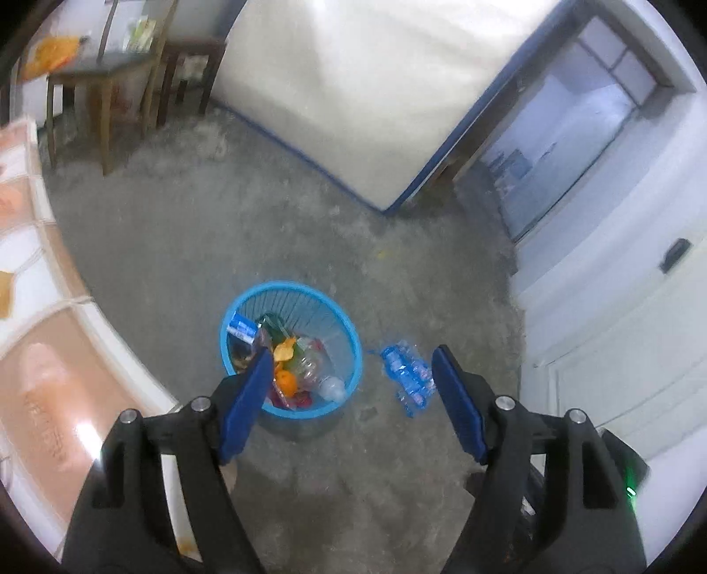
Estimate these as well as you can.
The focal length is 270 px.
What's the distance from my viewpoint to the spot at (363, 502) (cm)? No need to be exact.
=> Along the camera's viewing axis, the spot at (363, 502) is 49 cm out.
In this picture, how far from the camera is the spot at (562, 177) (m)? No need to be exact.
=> The camera sees the spot at (562, 177) at a depth of 1.82 m.
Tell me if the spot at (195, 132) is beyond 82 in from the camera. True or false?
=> false
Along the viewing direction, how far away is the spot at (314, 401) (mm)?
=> The range from the camera to the spot at (314, 401) is 421 mm.
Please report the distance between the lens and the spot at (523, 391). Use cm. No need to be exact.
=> Relative to the camera, the spot at (523, 391) sits at a depth of 97 cm.
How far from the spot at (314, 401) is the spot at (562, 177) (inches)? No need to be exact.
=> Between the spot at (562, 177) and the spot at (314, 401), the distance is 106 in.
